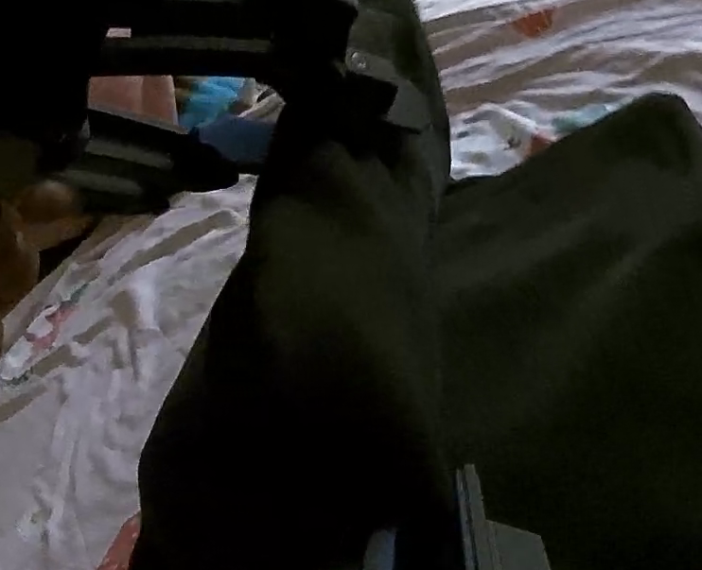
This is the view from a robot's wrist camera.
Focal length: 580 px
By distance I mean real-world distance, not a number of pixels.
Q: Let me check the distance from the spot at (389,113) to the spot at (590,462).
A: approximately 110 mm
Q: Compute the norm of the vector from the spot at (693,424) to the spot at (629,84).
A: approximately 264 mm
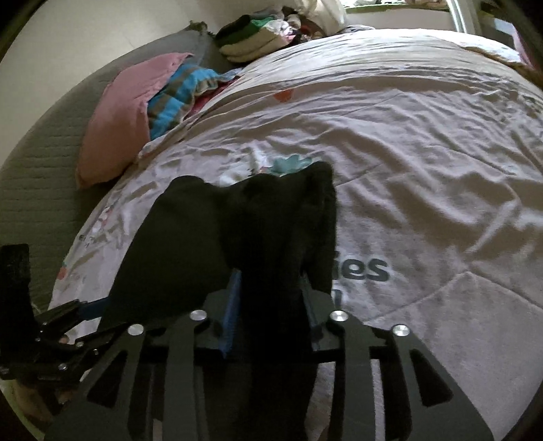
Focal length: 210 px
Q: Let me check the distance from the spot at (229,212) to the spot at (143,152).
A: approximately 550 mm
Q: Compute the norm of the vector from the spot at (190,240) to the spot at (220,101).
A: approximately 452 mm
